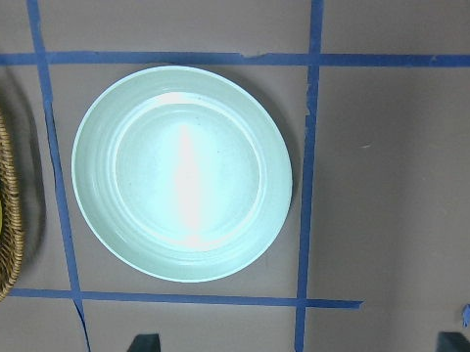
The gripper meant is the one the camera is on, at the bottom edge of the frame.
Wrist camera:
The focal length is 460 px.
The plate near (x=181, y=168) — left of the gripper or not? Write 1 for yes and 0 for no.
1

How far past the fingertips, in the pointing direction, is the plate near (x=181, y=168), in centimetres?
27.5 centimetres.

